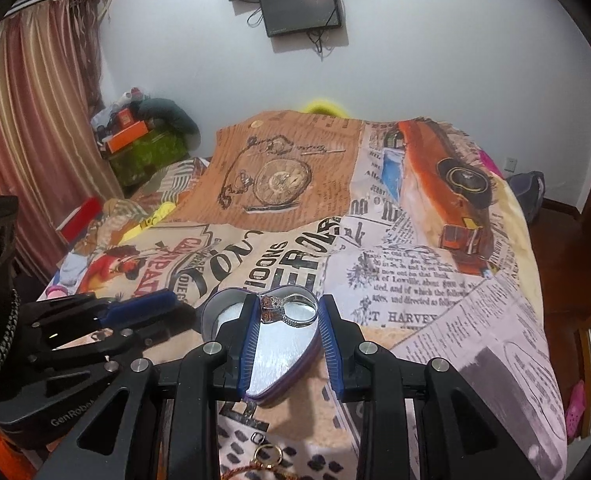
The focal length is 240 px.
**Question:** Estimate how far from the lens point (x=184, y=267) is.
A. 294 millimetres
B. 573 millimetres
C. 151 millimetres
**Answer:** A

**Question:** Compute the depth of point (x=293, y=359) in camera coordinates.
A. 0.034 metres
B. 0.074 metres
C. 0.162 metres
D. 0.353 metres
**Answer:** C

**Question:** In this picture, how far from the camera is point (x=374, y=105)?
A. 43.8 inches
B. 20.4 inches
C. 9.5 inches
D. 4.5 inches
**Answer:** A

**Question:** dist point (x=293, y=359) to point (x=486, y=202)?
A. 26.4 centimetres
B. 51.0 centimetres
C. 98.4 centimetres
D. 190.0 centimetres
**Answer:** B

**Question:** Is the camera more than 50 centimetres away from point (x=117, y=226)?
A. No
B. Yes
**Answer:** B

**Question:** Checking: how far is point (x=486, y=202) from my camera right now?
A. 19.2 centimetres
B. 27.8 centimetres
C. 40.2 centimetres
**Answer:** C

